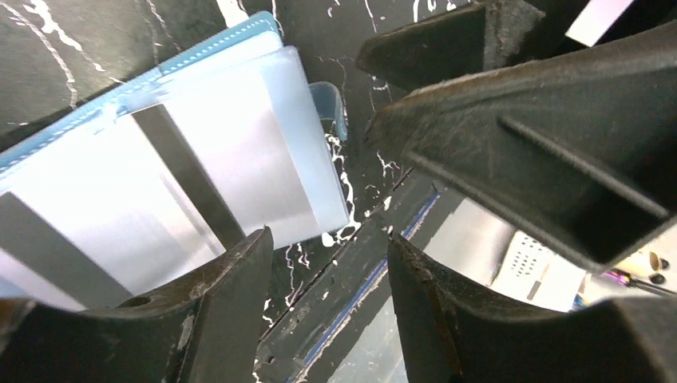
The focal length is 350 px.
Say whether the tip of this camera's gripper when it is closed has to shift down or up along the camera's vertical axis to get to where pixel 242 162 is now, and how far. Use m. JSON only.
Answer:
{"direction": "up", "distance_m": 0.033}

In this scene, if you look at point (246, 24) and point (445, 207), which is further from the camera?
point (445, 207)

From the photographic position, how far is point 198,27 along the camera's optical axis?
137 millimetres

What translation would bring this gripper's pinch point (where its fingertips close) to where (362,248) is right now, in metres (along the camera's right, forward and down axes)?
(0.028, 0.145, 0.028)

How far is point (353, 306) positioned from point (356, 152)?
0.491 feet

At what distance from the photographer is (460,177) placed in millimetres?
100

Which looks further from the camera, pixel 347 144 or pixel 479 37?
pixel 347 144

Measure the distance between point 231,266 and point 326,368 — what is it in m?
0.254

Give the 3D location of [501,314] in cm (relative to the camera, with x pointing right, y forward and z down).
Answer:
(2.8, 5.7, 2.0)

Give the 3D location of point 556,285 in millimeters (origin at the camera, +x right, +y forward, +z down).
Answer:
(478, 729, 193)

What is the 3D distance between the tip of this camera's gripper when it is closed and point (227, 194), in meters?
0.051

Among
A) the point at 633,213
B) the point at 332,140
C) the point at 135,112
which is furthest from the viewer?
the point at 332,140

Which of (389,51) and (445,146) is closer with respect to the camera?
(445,146)

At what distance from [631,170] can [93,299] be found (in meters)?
0.184

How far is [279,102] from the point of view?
15.4 centimetres

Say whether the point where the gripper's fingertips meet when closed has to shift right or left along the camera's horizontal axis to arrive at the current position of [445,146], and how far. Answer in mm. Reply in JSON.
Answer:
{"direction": "right", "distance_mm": 34}

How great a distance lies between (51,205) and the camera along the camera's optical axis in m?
0.110

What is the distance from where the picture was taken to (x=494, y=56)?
0.150 m

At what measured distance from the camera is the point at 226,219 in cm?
16.4

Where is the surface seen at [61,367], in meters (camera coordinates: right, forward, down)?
(-0.032, 0.040, 0.020)

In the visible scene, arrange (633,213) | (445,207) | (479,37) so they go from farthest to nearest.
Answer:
(445,207), (479,37), (633,213)

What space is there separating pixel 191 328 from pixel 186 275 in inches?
1.17

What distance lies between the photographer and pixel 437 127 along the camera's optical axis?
3.60 inches

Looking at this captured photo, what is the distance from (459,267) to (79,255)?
20.45 inches

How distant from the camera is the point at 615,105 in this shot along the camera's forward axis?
0.084 meters

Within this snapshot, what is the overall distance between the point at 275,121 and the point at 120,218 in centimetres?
7.4

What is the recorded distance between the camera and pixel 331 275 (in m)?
0.273
